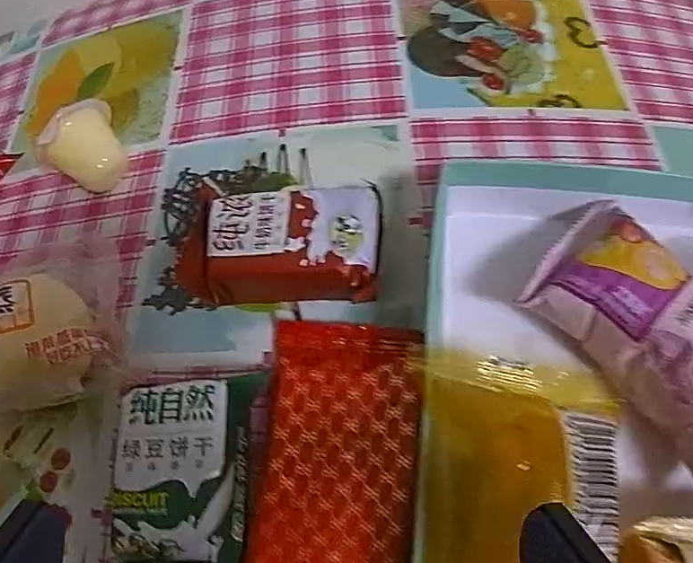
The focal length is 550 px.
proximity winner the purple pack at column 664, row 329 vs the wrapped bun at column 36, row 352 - the purple pack
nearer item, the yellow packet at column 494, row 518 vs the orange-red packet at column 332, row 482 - the yellow packet
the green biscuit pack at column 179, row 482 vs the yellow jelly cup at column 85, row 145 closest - the green biscuit pack
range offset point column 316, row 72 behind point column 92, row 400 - 7.6 centimeters
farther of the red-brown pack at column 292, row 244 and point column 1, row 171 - point column 1, row 171
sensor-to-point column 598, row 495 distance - 12.5 centimeters
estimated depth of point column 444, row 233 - 19.8 centimeters
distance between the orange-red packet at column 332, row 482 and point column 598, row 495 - 8.5 centimeters
